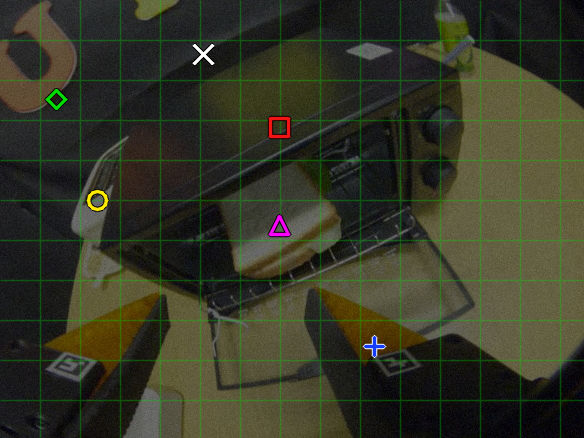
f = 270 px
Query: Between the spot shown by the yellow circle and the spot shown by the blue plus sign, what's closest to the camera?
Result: Looking at the spot shown by the yellow circle and the spot shown by the blue plus sign, what sits nearer the lens is the spot shown by the blue plus sign.
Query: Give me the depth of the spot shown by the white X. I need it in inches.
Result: The range from the camera to the spot shown by the white X is 19.0 in.
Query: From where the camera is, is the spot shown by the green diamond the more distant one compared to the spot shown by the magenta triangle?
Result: Yep
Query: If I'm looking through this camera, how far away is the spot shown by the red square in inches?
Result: The distance between the lens and the spot shown by the red square is 7.1 in.
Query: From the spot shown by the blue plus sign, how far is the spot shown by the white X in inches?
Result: The estimated distance from the spot shown by the white X to the spot shown by the blue plus sign is 25.9 in.
